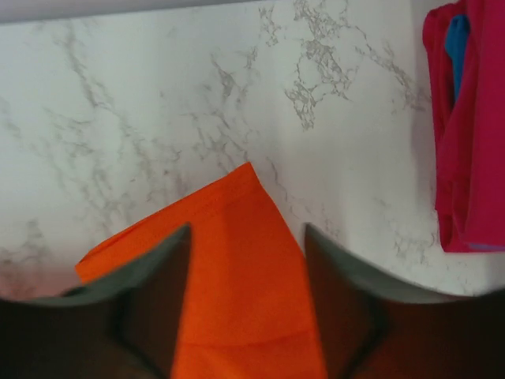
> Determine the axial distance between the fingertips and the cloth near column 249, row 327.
0.5 in
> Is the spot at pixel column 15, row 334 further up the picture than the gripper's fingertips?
no
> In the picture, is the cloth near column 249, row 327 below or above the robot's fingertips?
below
